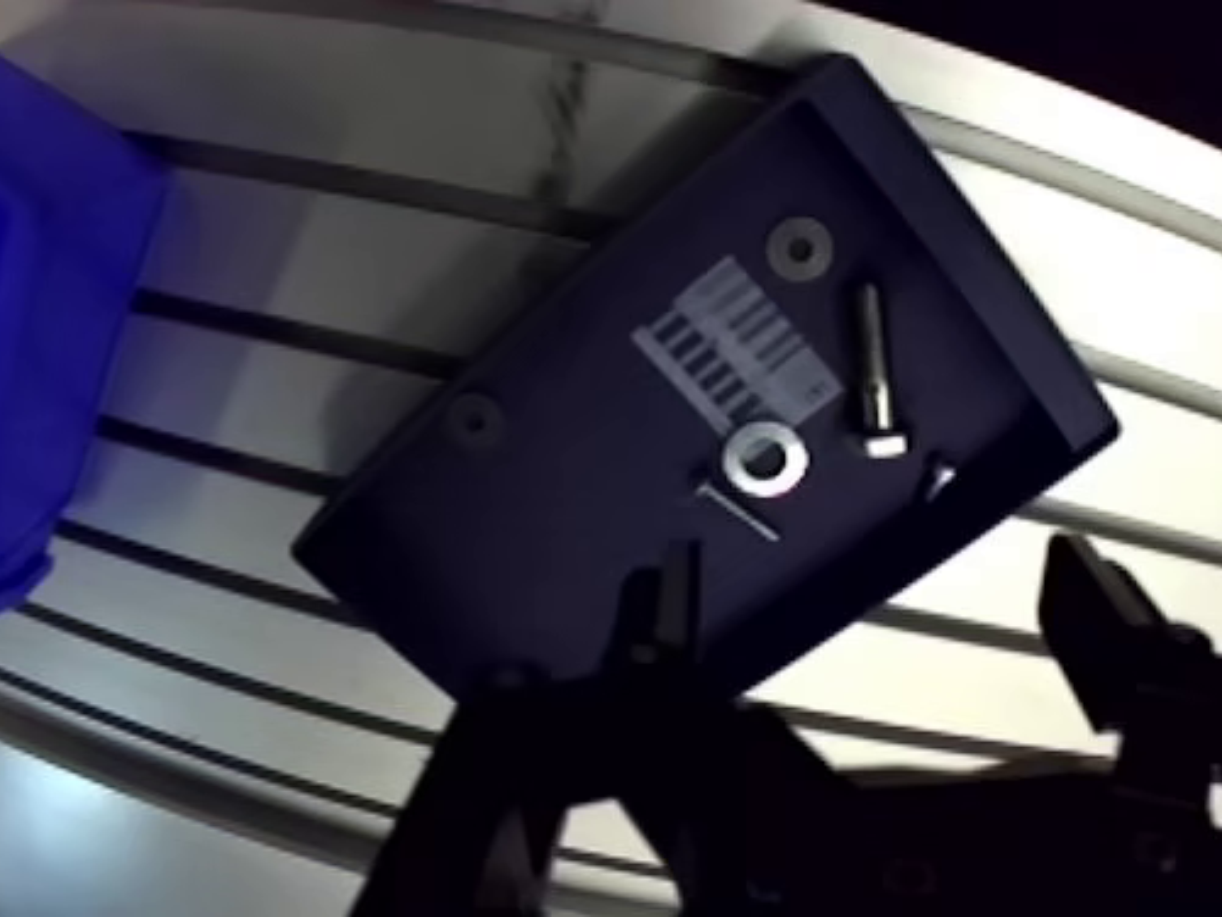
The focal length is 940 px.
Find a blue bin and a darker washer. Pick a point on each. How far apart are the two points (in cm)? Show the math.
Blue bin: pixel (15, 318), depth ≈ 18.3 cm
Darker washer: pixel (798, 247), depth ≈ 24.2 cm
Gap in the image plane ≈ 19.7 cm
Depth gap = 24.2 - 18.3 = 5.9 cm
Distance = √(gap in the image plane² + depth gap²) = √(19.7² + 5.9²) = 20.6 cm
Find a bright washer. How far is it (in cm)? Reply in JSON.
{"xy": [769, 457], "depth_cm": 26.9}
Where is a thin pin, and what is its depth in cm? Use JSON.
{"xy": [740, 508], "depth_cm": 27.3}
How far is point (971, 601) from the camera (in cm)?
29.8
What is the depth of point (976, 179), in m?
0.238
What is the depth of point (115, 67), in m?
0.222
